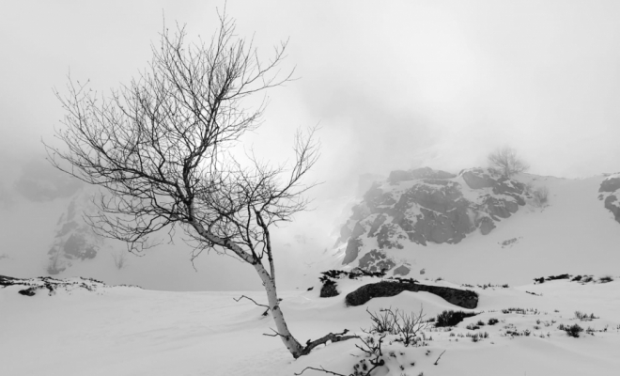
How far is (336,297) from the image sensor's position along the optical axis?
13391 mm

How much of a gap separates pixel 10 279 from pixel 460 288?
2944 cm

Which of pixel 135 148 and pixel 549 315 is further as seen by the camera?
pixel 549 315

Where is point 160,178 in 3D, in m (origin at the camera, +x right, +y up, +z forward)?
(-2.69, 0.18, 5.29)

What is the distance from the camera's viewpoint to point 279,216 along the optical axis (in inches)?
247

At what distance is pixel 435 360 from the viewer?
15.5 ft

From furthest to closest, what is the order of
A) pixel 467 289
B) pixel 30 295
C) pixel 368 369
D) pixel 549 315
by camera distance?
1. pixel 30 295
2. pixel 467 289
3. pixel 549 315
4. pixel 368 369

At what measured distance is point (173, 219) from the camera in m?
5.41

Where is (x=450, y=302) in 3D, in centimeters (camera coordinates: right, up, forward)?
(557, -453, 1171)

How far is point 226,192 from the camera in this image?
5.53 meters

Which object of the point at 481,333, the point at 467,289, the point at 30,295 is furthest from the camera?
the point at 30,295

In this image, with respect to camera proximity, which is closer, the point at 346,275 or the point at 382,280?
the point at 382,280

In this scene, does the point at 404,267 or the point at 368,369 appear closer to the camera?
the point at 368,369

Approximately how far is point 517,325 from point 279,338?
665 cm

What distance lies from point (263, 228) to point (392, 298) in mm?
8187

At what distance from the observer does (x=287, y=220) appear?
607 centimetres

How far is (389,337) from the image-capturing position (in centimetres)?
597

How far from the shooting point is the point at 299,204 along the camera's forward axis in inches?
236

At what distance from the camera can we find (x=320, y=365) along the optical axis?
17.4ft

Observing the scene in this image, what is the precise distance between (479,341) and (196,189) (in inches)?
231

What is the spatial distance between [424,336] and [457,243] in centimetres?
8220

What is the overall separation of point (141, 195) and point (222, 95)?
2.39 m

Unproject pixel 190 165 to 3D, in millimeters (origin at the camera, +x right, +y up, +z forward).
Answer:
(-2208, 407, 5445)
